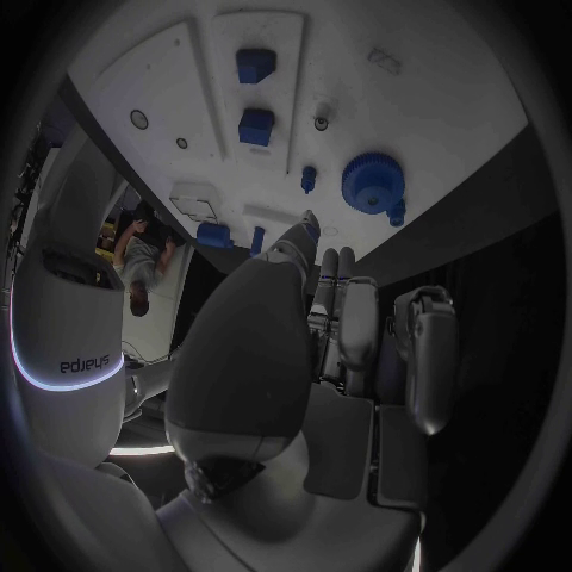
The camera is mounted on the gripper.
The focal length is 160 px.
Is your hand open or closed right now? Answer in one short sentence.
My hand looks open, with its fingers extended and apart from the thumb.
How far from the camera would you say the spot at pixel (x=334, y=180) is? Answer in cm.
15.4 centimetres.
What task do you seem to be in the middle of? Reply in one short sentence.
I seem to be handling or assembling parts on a white board.
Next: the spot at pixel (x=362, y=140) or the spot at pixel (x=216, y=153), which is closer to the camera?
The spot at pixel (x=362, y=140).
How far does the camera sit from the spot at pixel (x=168, y=211)? Answer in cm.
26.1 centimetres.
What depth does the camera see the gear near (x=373, y=182) at? Answer in cm.
12.3 centimetres.
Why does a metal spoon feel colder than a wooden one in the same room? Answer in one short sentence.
Metal conducts heat away from your skin faster than wood does.
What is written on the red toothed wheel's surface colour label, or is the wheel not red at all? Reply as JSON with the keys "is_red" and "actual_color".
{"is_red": false, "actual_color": "blue"}
